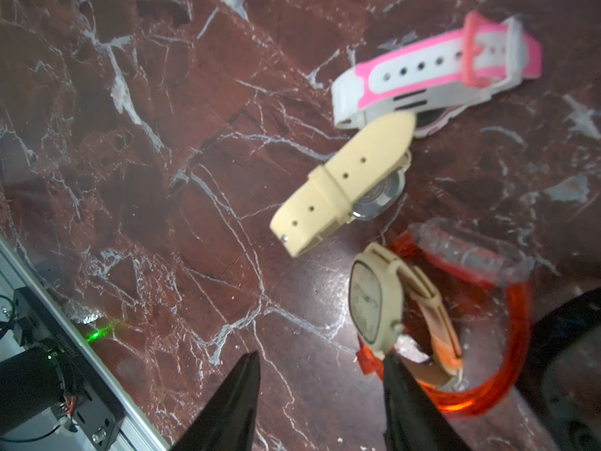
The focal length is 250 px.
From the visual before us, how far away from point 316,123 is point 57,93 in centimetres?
25.5

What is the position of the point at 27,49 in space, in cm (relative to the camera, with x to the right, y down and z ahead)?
(-25.2, -15.3, 25.0)

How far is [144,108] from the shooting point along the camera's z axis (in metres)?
0.195

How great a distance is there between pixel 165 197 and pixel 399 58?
0.599 ft

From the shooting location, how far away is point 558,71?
0.298 ft

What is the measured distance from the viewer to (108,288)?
0.843 feet

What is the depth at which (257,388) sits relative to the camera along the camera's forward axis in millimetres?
95

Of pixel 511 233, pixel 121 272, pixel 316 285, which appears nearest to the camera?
pixel 511 233

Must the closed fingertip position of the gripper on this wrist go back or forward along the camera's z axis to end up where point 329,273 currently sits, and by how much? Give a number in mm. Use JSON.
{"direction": "forward", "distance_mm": 54}

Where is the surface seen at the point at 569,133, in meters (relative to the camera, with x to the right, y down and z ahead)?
(0.106, -0.034, 0.092)

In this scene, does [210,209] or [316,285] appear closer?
[316,285]

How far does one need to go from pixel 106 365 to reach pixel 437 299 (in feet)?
1.106

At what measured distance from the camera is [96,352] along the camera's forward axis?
0.948ft

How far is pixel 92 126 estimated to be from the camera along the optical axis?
0.740 ft

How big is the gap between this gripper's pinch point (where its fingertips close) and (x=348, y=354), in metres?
0.066

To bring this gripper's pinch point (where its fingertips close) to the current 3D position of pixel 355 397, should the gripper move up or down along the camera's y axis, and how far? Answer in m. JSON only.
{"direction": "down", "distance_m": 0.049}

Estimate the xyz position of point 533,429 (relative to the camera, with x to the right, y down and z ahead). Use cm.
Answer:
(11.2, 9.1, 11.5)

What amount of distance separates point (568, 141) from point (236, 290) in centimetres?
19.2

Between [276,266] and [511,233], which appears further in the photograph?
[276,266]

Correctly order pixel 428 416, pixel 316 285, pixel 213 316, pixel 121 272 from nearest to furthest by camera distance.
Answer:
pixel 428 416, pixel 316 285, pixel 213 316, pixel 121 272

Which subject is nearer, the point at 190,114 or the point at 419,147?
the point at 419,147

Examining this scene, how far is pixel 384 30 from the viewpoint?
0.115 meters

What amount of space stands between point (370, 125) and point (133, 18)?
0.207 m

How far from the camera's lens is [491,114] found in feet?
0.336

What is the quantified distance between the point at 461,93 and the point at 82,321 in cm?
38.5

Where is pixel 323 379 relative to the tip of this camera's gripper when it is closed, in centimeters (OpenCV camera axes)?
(0.8, 4.3, 6.8)

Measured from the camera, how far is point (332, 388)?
162 mm
